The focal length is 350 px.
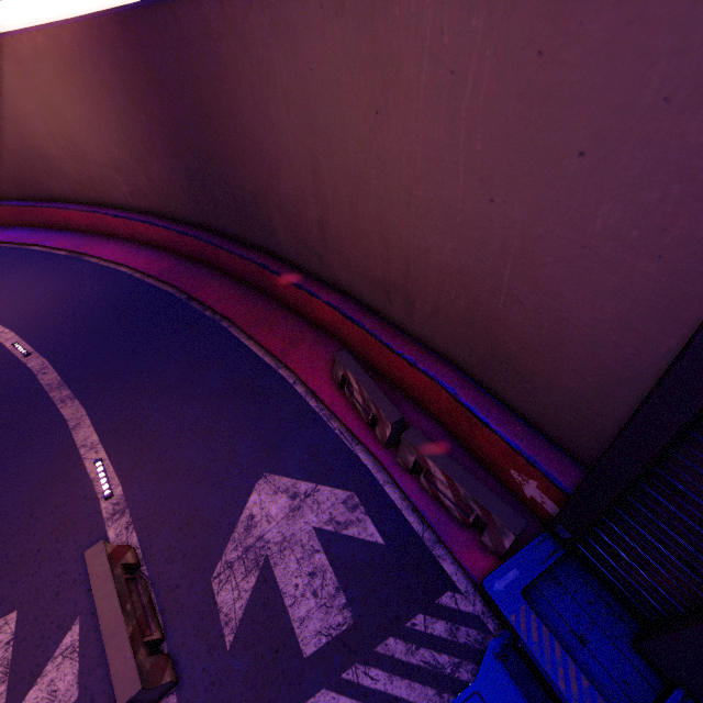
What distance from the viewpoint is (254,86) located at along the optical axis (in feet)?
25.9

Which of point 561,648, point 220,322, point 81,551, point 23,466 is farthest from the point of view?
point 220,322

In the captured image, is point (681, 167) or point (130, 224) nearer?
point (681, 167)

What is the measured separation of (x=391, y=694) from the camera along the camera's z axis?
198 inches

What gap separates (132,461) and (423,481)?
6694 millimetres

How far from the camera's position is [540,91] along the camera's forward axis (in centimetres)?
380

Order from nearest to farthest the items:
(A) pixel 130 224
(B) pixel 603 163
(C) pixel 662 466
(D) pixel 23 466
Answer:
(B) pixel 603 163
(C) pixel 662 466
(D) pixel 23 466
(A) pixel 130 224

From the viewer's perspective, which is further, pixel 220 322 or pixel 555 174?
pixel 220 322

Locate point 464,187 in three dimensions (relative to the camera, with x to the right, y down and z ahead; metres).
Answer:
(1.66, -2.42, 5.19)

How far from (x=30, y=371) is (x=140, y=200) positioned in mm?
8672

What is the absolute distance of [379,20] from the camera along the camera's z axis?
4941mm

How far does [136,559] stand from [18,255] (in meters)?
18.9

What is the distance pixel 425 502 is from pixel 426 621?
1.83 meters

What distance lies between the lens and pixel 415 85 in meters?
4.99

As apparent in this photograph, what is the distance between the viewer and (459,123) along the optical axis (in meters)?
4.76

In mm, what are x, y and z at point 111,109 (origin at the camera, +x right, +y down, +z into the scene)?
(-8674, -8753, 12703)

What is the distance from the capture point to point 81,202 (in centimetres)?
1789

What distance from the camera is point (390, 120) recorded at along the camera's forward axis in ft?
18.5

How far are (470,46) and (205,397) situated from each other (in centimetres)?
897

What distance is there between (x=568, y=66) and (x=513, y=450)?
17.3 feet

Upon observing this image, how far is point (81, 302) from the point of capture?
539 inches

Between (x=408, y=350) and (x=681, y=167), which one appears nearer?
(x=681, y=167)

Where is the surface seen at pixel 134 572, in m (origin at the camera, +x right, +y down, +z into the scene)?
(-4.01, 4.09, 6.50)
